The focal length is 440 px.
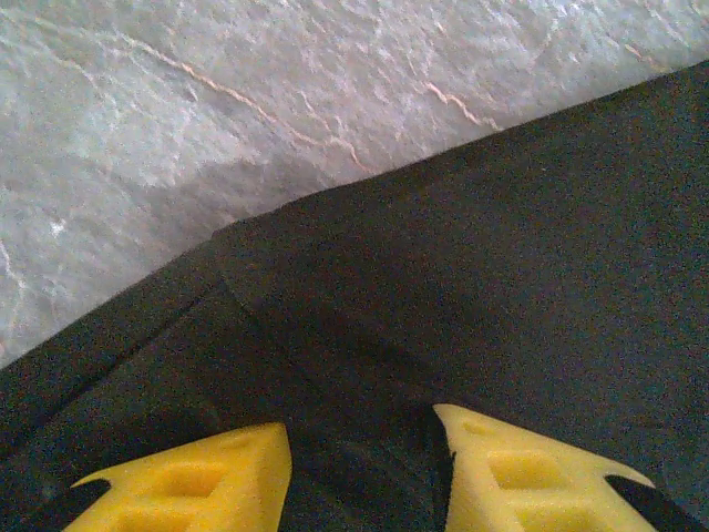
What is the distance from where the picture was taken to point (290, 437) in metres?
0.092

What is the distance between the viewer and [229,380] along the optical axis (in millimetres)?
88

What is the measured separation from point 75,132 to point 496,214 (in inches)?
3.40

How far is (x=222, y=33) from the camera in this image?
0.082 meters

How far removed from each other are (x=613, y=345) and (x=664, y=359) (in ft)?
0.060

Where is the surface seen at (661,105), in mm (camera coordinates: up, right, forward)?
(40, 78, 107)

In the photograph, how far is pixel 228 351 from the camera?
8.7cm

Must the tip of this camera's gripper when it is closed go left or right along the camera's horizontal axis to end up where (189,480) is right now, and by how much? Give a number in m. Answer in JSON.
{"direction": "left", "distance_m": 0.028}

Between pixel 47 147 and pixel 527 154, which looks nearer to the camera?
pixel 47 147

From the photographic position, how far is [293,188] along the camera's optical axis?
0.088m

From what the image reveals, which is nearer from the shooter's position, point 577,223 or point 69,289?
point 69,289

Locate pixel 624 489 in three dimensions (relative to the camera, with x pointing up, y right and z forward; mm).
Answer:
(-30, 37, 58)

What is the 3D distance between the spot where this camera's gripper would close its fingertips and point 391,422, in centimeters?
0.9

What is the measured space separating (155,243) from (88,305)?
0.056 feet

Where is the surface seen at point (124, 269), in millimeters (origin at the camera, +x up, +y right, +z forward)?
(-1, -43, 82)

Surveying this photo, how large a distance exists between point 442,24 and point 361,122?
0.028 metres

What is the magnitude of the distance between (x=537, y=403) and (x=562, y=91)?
2.96 inches

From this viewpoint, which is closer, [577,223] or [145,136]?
[145,136]

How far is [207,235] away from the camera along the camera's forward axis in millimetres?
85

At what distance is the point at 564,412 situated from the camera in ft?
0.359

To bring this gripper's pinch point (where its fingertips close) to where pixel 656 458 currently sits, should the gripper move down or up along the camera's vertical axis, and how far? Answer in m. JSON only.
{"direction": "down", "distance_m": 0.019}

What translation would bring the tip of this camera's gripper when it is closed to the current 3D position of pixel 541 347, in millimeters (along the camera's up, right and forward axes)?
(15, 46, 12)

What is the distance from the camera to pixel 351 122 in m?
0.090

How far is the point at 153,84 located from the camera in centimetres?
8.0
